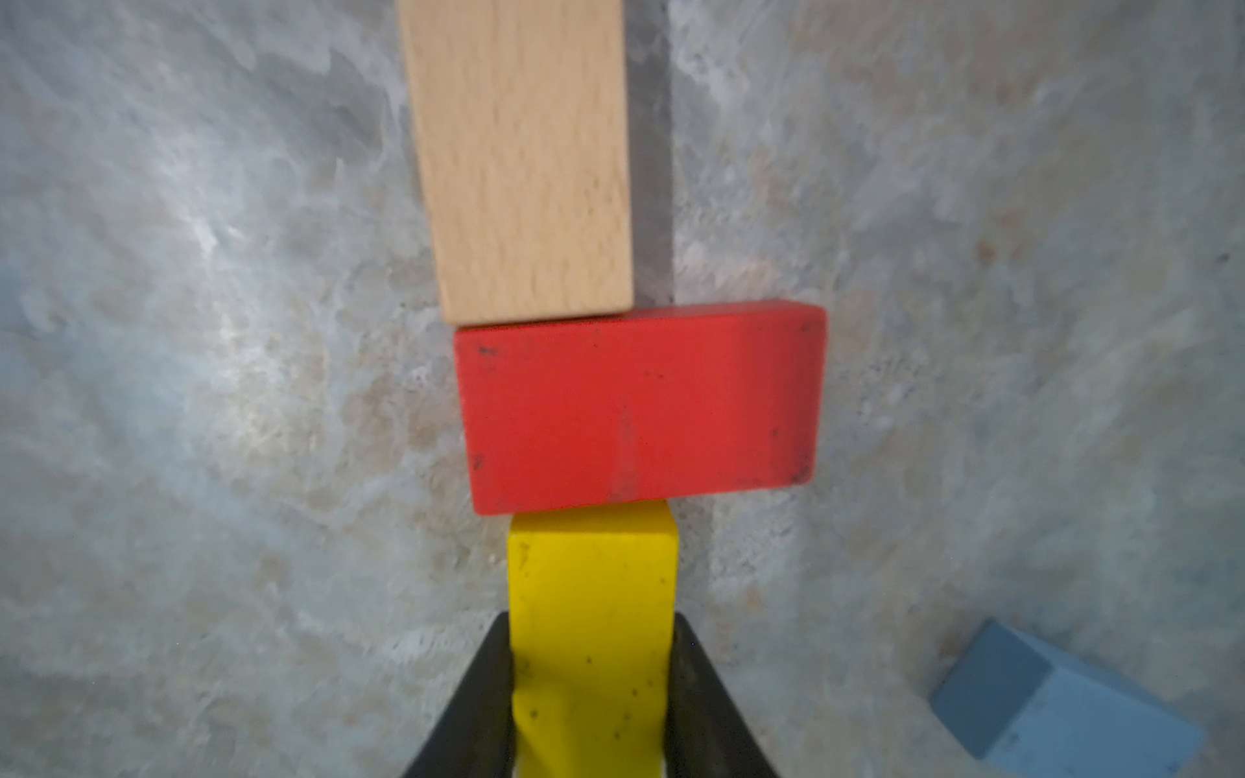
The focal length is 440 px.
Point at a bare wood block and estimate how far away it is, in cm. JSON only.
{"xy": [516, 69], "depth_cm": 6.0}
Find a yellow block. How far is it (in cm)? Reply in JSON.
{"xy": [594, 560], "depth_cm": 7.7}
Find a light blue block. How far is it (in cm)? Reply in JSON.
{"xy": [1044, 714], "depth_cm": 10.4}
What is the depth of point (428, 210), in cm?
6.3
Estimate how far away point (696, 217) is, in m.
0.080
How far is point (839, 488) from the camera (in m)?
0.100
